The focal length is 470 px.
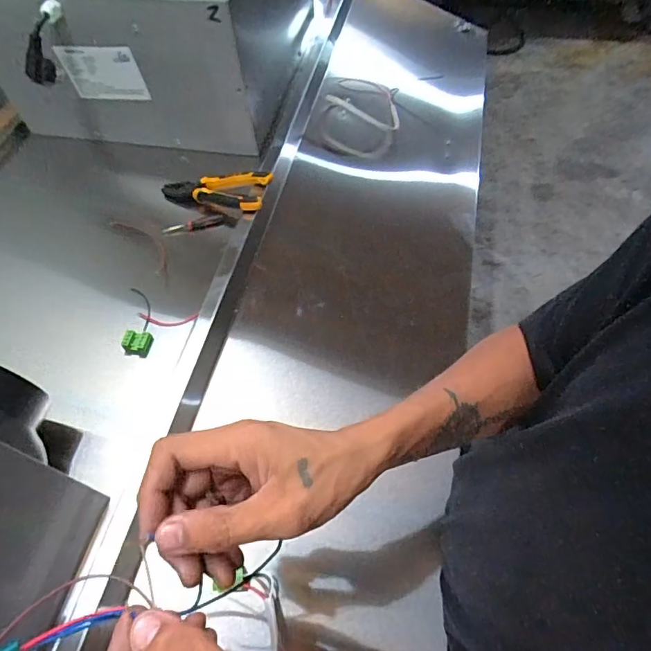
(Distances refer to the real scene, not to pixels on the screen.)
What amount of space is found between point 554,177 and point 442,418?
207.7cm

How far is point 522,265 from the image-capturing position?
1825 mm

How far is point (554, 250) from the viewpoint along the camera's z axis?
186.4 cm

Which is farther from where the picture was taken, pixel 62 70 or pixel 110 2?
pixel 62 70

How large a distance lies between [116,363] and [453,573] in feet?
3.197

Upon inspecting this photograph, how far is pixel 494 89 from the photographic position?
2359 mm

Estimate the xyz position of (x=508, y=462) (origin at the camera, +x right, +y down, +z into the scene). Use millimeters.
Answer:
(170, 127, 433)

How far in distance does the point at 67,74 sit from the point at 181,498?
0.655m

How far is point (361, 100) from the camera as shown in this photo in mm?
893

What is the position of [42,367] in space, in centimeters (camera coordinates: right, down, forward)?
(-66.8, 9.9, 110.0)

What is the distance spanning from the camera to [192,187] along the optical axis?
0.661 meters

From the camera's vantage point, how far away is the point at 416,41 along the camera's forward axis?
1249mm

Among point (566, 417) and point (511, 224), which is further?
point (511, 224)

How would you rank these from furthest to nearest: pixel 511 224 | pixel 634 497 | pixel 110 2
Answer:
pixel 511 224
pixel 110 2
pixel 634 497

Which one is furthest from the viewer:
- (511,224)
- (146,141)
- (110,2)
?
(511,224)

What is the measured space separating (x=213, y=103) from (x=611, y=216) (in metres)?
1.845

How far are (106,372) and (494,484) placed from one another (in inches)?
40.00

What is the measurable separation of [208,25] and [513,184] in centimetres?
176.6

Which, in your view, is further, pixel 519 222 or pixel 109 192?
pixel 519 222

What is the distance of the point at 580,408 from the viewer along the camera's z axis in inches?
15.69

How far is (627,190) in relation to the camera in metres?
1.999

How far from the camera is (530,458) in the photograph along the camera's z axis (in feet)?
1.379

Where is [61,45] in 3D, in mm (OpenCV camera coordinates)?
(-347, -368, 613)
